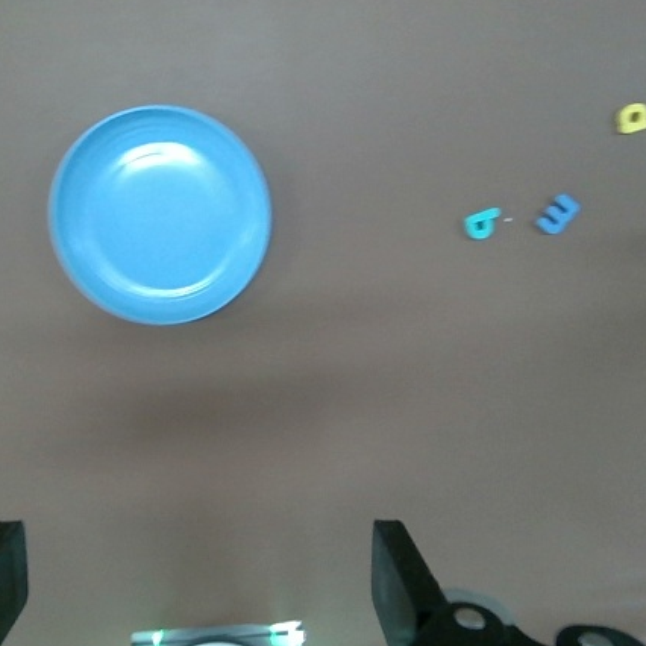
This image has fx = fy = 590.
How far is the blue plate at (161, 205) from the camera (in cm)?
53.4
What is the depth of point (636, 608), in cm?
68.1
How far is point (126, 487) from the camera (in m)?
0.622
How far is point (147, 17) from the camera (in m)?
0.518
